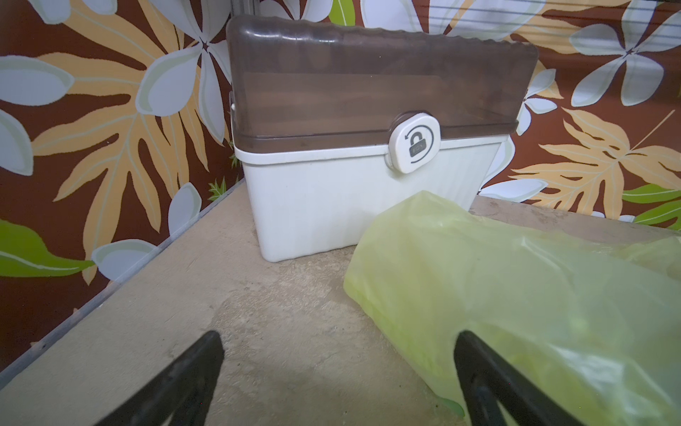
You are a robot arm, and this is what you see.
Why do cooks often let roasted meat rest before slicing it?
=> Resting helps the meat hold on to more of its juices when it is cut.
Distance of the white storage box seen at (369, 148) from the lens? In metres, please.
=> 0.224 m.
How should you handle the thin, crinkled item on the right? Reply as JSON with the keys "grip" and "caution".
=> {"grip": "pinch a gathered fold between the fingers", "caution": "pull gently so the thin material does not tear"}
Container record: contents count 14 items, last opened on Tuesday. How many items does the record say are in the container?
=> 14 items
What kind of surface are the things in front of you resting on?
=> They are resting on a flat, beige surface with some worn or stained patches.
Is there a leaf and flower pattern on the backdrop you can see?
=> Yes, there is.
